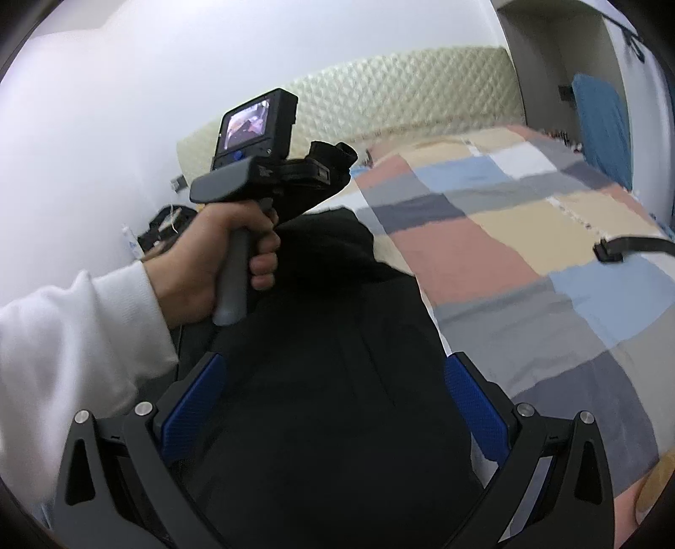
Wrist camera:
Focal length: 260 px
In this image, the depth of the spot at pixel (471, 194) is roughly 56 cm.
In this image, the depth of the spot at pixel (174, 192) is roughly 138 cm.
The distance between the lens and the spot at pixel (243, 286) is 21 cm.
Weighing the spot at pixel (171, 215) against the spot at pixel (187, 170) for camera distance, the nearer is the spot at pixel (187, 170).
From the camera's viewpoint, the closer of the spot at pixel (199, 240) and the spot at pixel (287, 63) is the spot at pixel (199, 240).
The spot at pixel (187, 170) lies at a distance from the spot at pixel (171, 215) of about 34 cm.
